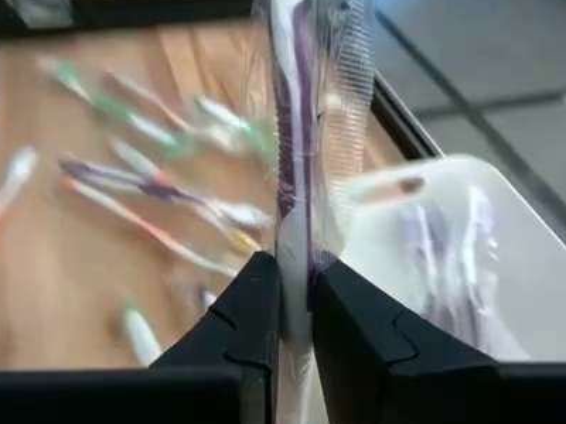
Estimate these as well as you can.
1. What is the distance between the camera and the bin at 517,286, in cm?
31.3 cm
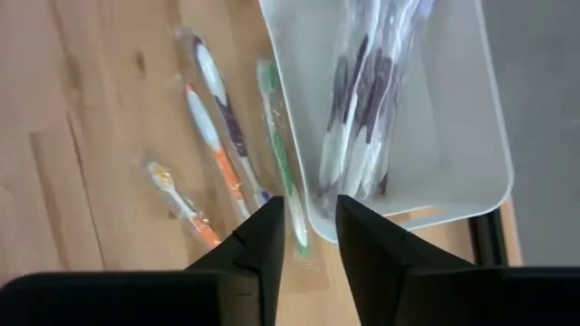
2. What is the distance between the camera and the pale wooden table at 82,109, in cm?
28.3 cm
